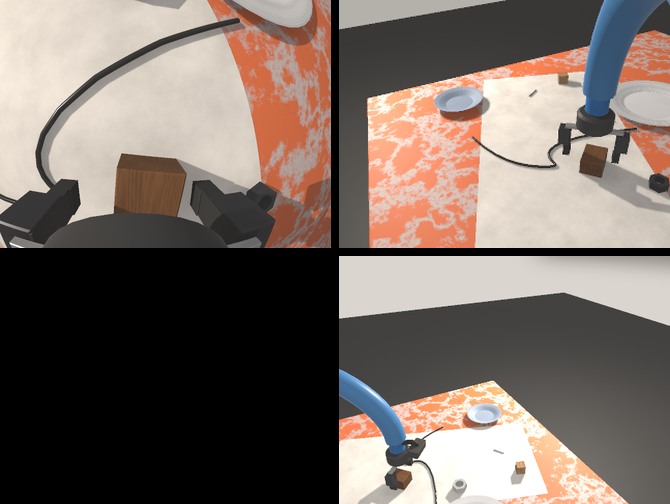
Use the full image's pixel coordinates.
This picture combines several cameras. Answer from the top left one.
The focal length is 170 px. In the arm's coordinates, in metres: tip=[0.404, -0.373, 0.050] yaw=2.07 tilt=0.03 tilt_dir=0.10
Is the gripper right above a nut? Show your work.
Nut: at (259, 193)
Spot straight below the gripper: (135, 181)
Gap right in the image ~ 0.122 m
Gap up in the image ~ -0.015 m
Image right, in the arm's axes = (cos(yaw), sin(yaw)) = (cos(2.07), sin(2.07)) = (-0.479, 0.878)
Image up, in the arm's axes = (-sin(yaw), cos(yaw)) = (-0.878, -0.479)
Move = gap right * image right + gap up * image up = 0.122 * (-0.479, 0.878) + (-0.015) * (-0.878, -0.479) = (-0.045, 0.114) m
Goal = tip + move = (0.404, -0.373) + (-0.045, 0.114) = (0.359, -0.259) m
Length of the move = sqrt((-0.045)**2 + 0.114**2) = 0.123 m
Lined up (within 0.02 m)? 0.123 >= 0.02, so no
